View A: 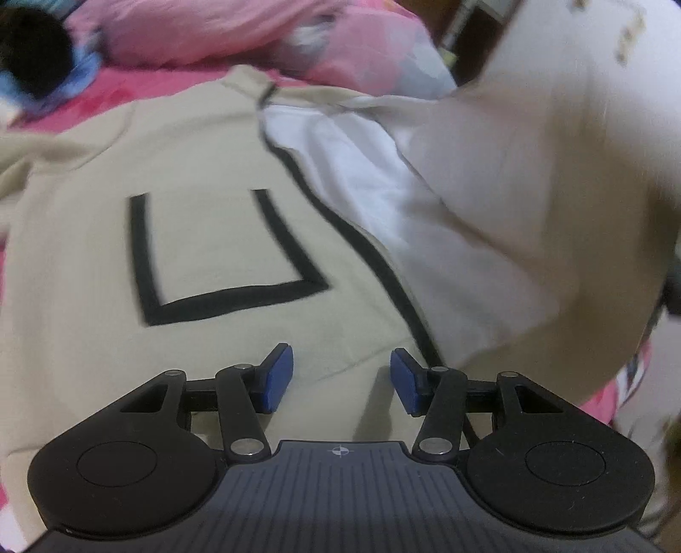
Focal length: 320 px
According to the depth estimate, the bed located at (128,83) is 35 cm from the camera.
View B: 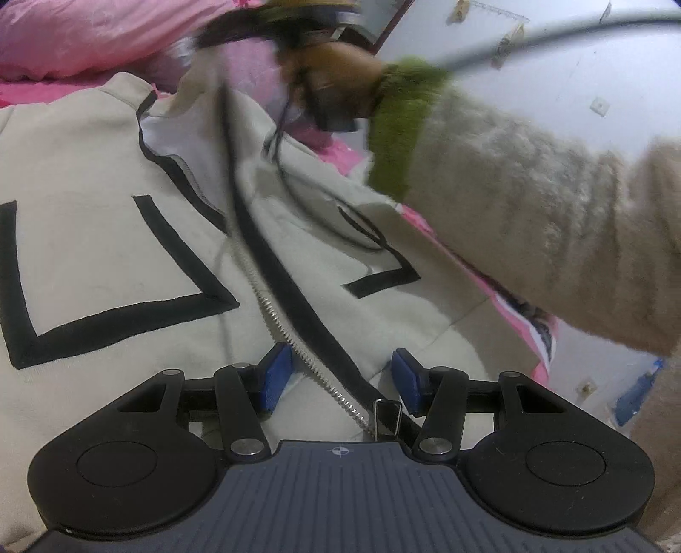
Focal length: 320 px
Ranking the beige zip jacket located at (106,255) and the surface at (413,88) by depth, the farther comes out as the surface at (413,88).
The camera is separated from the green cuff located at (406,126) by 22 cm.
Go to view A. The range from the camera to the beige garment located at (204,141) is 28 cm.
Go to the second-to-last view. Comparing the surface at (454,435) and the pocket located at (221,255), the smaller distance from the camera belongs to the surface at (454,435).
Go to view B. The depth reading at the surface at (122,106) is 27 cm.
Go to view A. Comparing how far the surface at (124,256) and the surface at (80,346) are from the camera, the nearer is the surface at (80,346).
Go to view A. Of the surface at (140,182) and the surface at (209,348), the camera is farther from the surface at (140,182).
